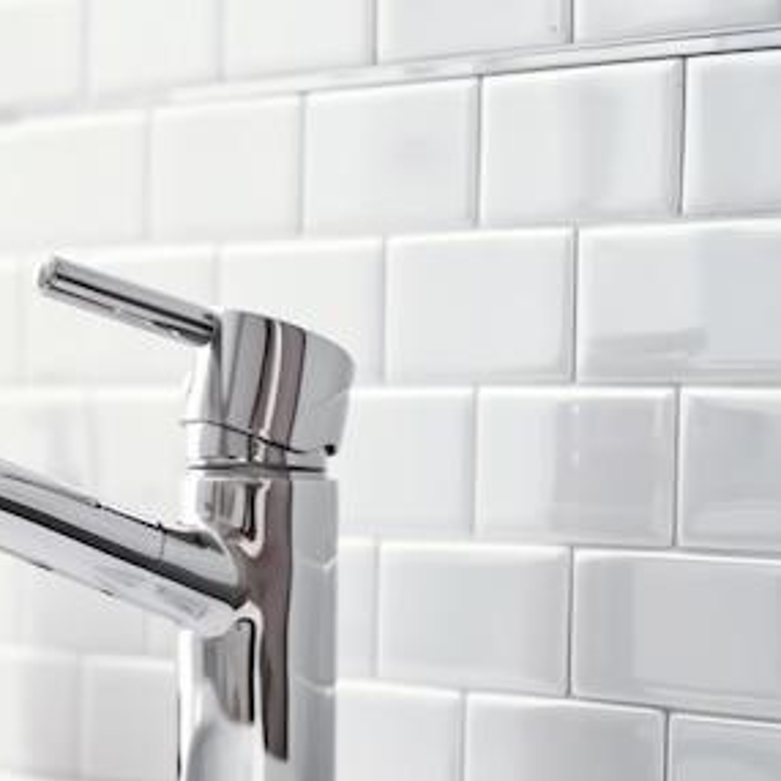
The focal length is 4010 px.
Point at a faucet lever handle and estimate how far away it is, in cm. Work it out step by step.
Position in the image: (230, 372)
Edge pixels: (47, 260), (339, 438)
Apparent size = sqrt((339 - 47)**2 + (438 - 260)**2) = 342 px
True size ~ 8.6 cm
Distance = focal length * true size / apparent size = 4010 * 8.6 / 342 = 100.8 cm
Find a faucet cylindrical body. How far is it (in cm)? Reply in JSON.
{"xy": [263, 670], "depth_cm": 102.4}
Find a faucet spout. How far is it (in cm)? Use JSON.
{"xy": [15, 528], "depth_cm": 99.4}
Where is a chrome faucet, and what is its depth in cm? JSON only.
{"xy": [173, 566], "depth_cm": 101.0}
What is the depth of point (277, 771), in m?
1.024
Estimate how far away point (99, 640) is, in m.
1.205
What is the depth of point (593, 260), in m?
1.044
